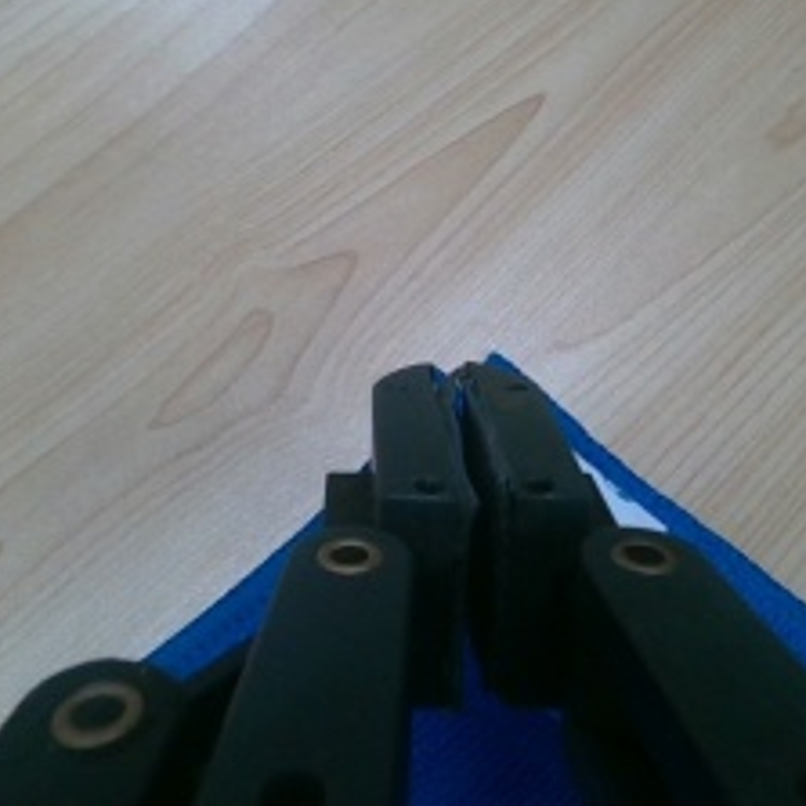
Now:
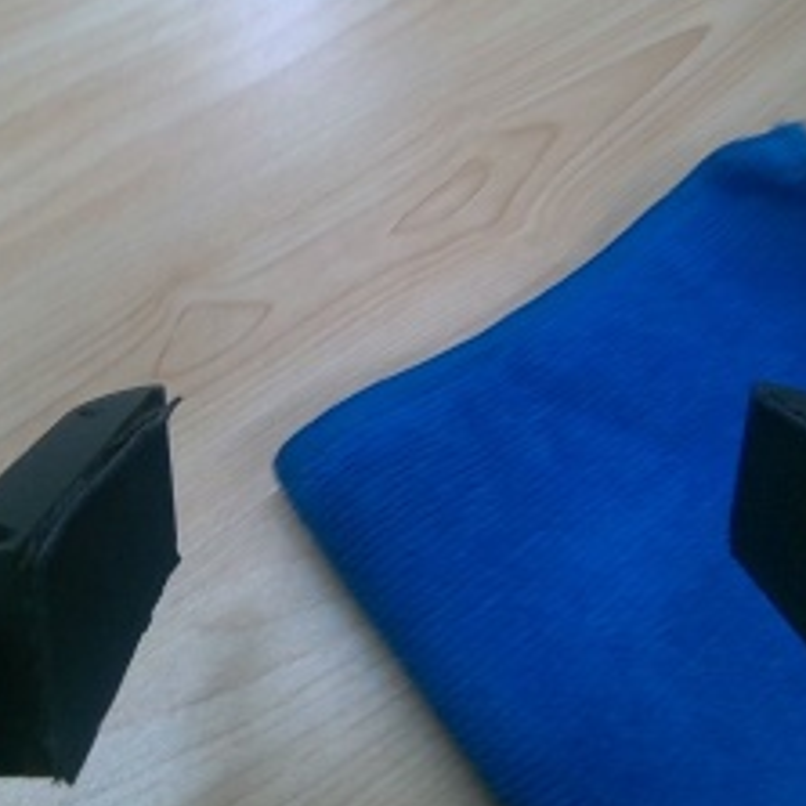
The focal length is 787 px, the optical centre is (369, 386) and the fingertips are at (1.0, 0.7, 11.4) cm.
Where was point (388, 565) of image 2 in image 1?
out of view
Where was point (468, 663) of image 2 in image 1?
out of view
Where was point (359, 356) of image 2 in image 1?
[107, 601]
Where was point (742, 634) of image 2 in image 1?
out of view
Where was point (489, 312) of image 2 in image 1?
[265, 527]
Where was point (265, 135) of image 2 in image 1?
[3, 303]
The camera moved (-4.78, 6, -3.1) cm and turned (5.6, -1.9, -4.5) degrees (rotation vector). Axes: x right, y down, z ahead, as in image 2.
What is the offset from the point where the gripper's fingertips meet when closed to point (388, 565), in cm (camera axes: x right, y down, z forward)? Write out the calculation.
Same point in image 1: out of view, so can't triangulate
Depth by eye ≈ 15.0 cm
Right of the camera = (x - centre x) × depth / focal length = (388 - 369) × 15.0 / 787 = 0.4 cm
Down from the camera = (y - centre y) × depth / focal length = (565 - 386) × 15.0 / 787 = 3.4 cm
Offset = (right, down, depth) - fingertips = (0.4, 3.4, 15.0) - (1.0, 0.7, 11.4) = (-0.6, 2.7, 3.6) cm
Between the fingers? no
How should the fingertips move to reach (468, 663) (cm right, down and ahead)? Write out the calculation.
Same point in image 1: out of view, so can't triangulate
Depth by eye ≈ 14.4 cm
Right of the camera = (x - centre x) × depth / focal length = (468 - 369) × 14.4 / 787 = 1.8 cm
Down from the camera = (y - centre y) × depth / focal length = (663 - 386) × 14.4 / 787 = 5.1 cm
Offset = (right, down, depth) - fingertips = (1.8, 5.1, 14.4) - (1.0, 0.7, 11.4) = (0.8, 4.4, 3.0) cm
Between the fingers? no
